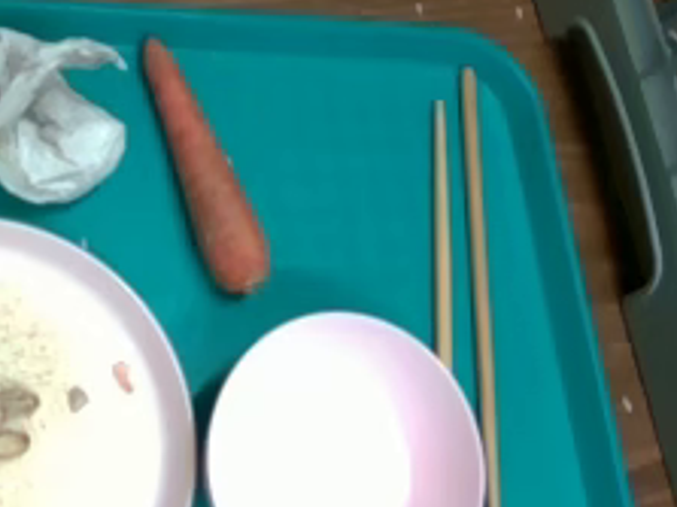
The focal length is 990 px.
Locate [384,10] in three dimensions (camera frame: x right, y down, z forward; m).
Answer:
(0.024, -0.134, 0.541)

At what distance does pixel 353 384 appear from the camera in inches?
17.51

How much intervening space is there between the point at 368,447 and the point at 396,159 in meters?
0.150

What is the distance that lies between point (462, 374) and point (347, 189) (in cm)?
10.5

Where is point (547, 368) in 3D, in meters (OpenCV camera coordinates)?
(0.102, 0.056, 0.515)

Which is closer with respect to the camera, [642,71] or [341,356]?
[341,356]

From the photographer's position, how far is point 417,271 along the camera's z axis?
1.640ft

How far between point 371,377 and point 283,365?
0.042m

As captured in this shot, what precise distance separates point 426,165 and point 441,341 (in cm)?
9.2

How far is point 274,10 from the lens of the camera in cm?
51.3

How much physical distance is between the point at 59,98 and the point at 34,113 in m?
0.013

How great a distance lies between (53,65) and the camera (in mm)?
397

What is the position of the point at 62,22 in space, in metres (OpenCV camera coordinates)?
(-0.131, -0.109, 0.449)

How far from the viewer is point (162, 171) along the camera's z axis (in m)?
0.458

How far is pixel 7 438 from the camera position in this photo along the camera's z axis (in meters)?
0.386

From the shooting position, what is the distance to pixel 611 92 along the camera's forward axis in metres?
0.539

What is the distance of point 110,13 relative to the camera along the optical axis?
0.458m

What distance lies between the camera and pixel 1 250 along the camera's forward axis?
39.8 cm

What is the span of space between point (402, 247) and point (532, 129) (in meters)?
0.104

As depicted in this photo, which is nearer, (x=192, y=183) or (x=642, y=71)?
(x=192, y=183)
